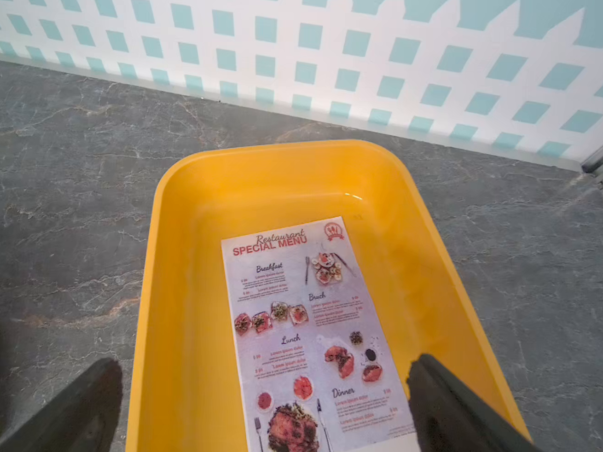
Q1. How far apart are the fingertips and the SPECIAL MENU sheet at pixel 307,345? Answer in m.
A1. The gap between the jaw tips and the SPECIAL MENU sheet at pixel 307,345 is about 0.209 m.

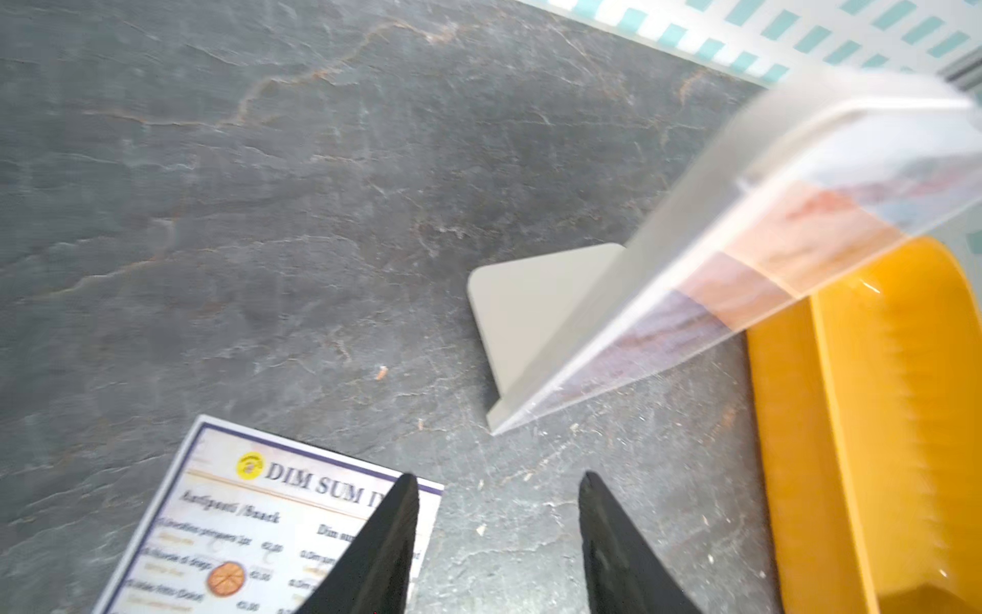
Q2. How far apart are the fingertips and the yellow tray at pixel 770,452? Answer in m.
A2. The gap between the jaw tips and the yellow tray at pixel 770,452 is about 0.305 m.

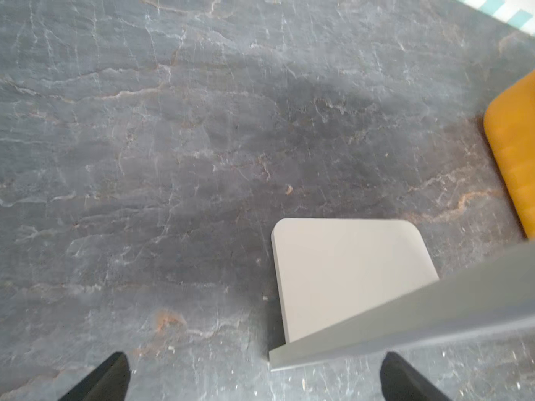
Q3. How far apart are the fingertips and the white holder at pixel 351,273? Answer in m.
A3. The gap between the jaw tips and the white holder at pixel 351,273 is about 0.152 m.

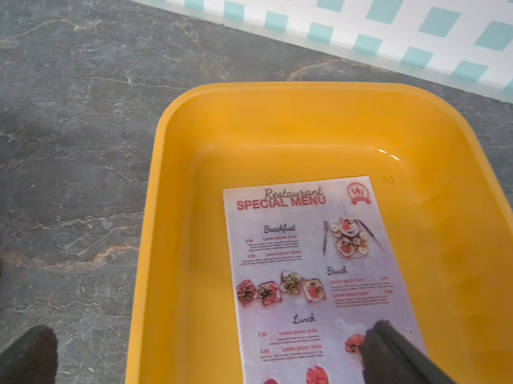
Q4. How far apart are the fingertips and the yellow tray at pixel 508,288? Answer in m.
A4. The gap between the jaw tips and the yellow tray at pixel 508,288 is about 0.244 m.

